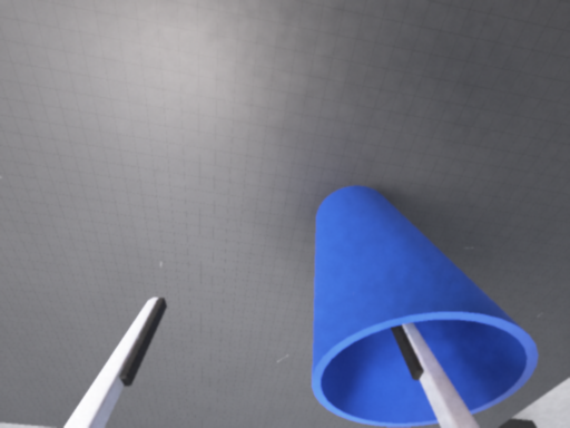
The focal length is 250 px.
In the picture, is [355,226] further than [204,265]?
No

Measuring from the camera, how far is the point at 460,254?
19.3 centimetres

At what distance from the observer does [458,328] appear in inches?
4.36

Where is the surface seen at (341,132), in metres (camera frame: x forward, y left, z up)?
(0.148, -0.033, 0.048)

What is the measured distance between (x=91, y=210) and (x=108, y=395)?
158 millimetres

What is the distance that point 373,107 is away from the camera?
141 mm

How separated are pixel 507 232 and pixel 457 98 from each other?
0.364ft

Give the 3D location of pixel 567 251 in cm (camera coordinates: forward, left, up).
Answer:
(19.0, -21.4, -2.8)

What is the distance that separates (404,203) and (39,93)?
229 millimetres

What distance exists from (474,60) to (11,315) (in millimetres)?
417

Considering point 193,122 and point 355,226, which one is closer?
point 355,226

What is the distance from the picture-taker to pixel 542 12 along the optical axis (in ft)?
0.387

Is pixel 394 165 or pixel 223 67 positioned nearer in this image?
pixel 223 67

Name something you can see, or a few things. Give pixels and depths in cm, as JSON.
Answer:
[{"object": "cup", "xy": [397, 289], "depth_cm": 7.8}]

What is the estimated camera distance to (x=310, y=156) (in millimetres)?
156

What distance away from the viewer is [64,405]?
336mm

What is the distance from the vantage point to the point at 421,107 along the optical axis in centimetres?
14.0

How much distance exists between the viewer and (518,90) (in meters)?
0.135
